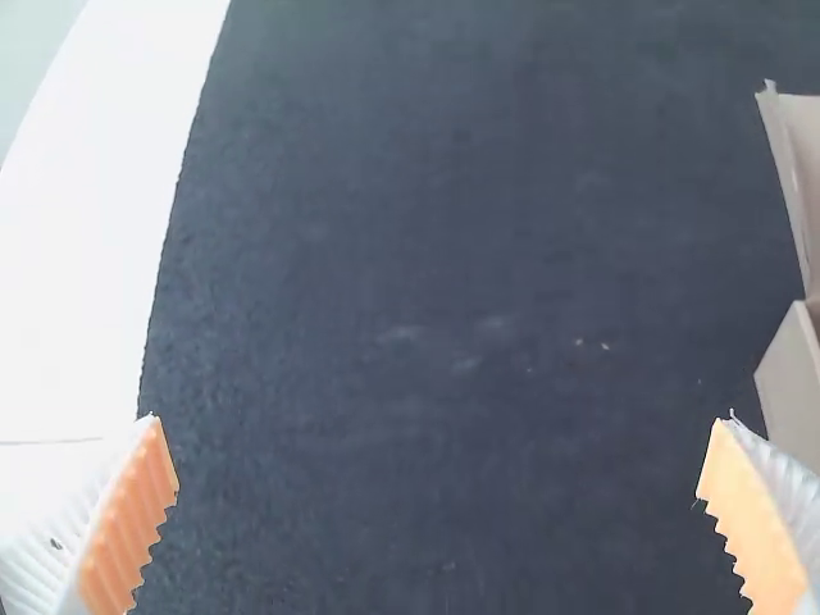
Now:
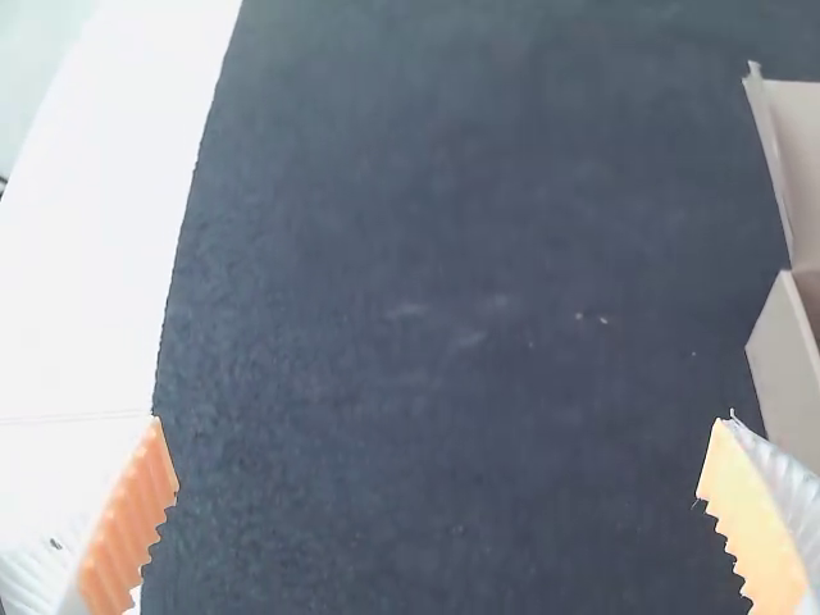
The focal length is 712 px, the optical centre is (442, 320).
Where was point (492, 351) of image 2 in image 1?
[487, 378]
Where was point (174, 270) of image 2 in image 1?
[157, 288]
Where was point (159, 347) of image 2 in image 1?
[141, 371]
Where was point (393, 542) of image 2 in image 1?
[383, 579]
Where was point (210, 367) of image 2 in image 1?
[193, 391]
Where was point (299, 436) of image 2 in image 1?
[285, 466]
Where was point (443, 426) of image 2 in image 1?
[436, 457]
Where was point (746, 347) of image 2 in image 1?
[755, 376]
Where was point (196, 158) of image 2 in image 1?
[180, 168]
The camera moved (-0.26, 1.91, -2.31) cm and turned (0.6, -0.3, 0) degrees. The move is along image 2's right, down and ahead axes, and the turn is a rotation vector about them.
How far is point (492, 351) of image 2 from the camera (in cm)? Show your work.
Match in image 1: (487, 378)
Lens distortion: small
Corrected for the turn = (487, 378) rotated by (-0.6, 0.3, 0) degrees = (491, 386)
Parallax in y = 386 - 351 = 35 px
Pixels from centre = 386 - 320 = 66 px
Depth = (focal length × move down - pixels from centre × move ahead) / parallax = (712 × 1.91 - 66 × (-2.31)) / 35 = (1359.92 - (-152.46)) / 35 = 1512.38 / 35 = 43.2 cm
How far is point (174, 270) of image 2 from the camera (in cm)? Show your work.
Match in image 1: (157, 288)
Lens distortion: too large to triangulate
Depth by eye ≈ 50.2 cm
